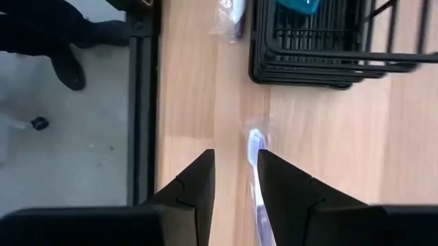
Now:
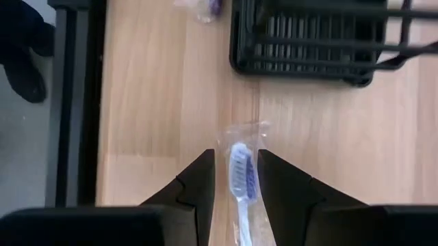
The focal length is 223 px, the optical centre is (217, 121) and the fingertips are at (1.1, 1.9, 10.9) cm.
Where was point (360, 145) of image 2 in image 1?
[343, 135]
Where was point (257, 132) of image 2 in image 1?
[268, 122]
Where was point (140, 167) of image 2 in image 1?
[188, 145]
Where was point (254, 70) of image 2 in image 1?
[266, 79]
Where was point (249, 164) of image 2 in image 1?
[261, 144]
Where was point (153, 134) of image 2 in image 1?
[196, 122]
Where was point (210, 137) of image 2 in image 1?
[235, 124]
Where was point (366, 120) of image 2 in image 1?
[348, 115]
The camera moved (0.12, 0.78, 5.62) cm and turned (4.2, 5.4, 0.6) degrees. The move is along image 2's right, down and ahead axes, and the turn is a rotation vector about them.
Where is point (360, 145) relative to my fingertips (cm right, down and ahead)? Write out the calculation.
Same point in image 1: (343, 135)
Lens distortion: small
Without the rotation = (343, 135) rotated by (-4.2, -5.4, -0.6) degrees = (318, 149)
Shift in x = 318 - 360 = -42 px
Pixels from centre = 318 - 217 = 101 px
Depth = (focal length * move right - pixels from centre * move ahead) / shift = (223 * 0.12 - 101 * 5.62) / (-42) = (26.76 - 567.62) / (-42) = -540.86 / (-42) = 12.9 cm
Right of the camera = (x - centre x) * depth / focal length = (360 - 217) * 12.9 / 223 = 8.3 cm
Down from the camera = (y - centre y) * depth / focal length = (145 - 121) * 12.9 / 223 = 1.4 cm
From the fingertips = (right, down, depth) - fingertips = (8.3, 1.4, 12.9) - (1.1, 1.9, 10.9) = (7.2, -0.5, 2.0) cm
Between the fingers? no
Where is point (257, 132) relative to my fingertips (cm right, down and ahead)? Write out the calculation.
Same point in image 1: (268, 122)
Lens distortion: small
Without the rotation = (268, 122) rotated by (-4.2, -5.4, -0.6) degrees = (246, 138)
Shift in x = 246 - 257 = -11 px
Pixels from centre = 246 - 217 = 29 px
Depth = (focal length * move right - pixels from centre * move ahead) / shift = (223 * 0.12 - 29 * 5.62) / (-11) = (26.76 - 162.98) / (-11) = -136.22 / (-11) = 12.4 cm
Right of the camera = (x - centre x) * depth / focal length = (257 - 217) * 12.4 / 223 = 2.2 cm
Down from the camera = (y - centre y) * depth / focal length = (132 - 121) * 12.4 / 223 = 0.6 cm
From the fingertips = (right, down, depth) - fingertips = (2.2, 0.6, 12.4) - (1.1, 1.9, 10.9) = (1.1, -1.3, 1.5) cm
Between the fingers? no
